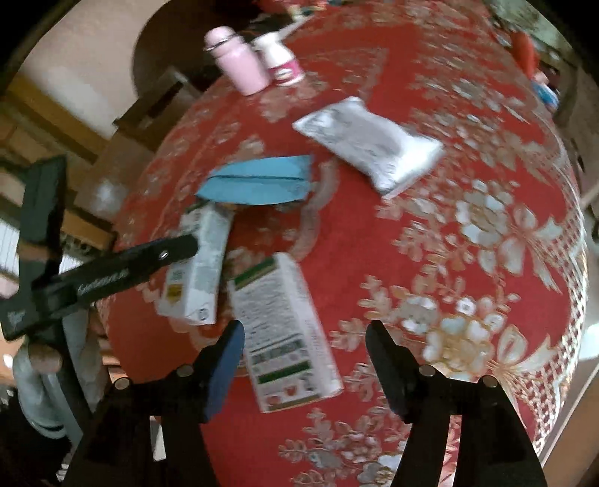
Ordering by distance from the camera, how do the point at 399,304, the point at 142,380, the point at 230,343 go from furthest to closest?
the point at 142,380, the point at 399,304, the point at 230,343

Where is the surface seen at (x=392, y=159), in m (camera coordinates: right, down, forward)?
(0.073, -0.086, 0.160)

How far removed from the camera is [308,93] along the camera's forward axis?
278mm

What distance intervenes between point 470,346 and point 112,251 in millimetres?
612

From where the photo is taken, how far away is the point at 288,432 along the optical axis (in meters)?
0.144

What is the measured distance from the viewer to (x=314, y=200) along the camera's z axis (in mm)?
201

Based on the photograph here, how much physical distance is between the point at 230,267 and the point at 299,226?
0.077 m

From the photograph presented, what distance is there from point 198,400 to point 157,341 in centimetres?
22.7

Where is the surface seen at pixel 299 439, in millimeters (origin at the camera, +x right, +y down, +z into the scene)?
(-1, 130, 139)

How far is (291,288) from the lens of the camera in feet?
0.492

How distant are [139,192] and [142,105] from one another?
2.116 feet

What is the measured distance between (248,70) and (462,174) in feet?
1.303

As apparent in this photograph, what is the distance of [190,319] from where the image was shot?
174mm

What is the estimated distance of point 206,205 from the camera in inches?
8.09

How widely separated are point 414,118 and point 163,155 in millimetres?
530

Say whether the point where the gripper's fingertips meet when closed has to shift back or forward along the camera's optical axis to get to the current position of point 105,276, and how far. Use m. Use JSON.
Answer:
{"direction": "back", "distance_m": 0.035}

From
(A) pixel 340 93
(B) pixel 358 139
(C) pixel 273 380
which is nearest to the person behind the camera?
(C) pixel 273 380

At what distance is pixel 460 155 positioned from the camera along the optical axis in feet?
0.514

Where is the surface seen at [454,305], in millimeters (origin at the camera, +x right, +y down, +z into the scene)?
(103, 26, 128)

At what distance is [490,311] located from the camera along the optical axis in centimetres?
11.5

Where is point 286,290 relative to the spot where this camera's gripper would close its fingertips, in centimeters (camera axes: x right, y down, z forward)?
(-1.0, -2.1, 1.9)

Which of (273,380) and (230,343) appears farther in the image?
(273,380)

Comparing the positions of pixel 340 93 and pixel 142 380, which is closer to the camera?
pixel 142 380

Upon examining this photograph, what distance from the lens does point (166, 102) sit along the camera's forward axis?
0.702 meters

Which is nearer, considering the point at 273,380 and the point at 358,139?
the point at 273,380

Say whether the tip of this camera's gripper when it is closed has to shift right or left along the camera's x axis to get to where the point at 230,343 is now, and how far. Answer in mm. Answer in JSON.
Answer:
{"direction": "left", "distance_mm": 33}

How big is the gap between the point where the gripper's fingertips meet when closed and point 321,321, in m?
0.038
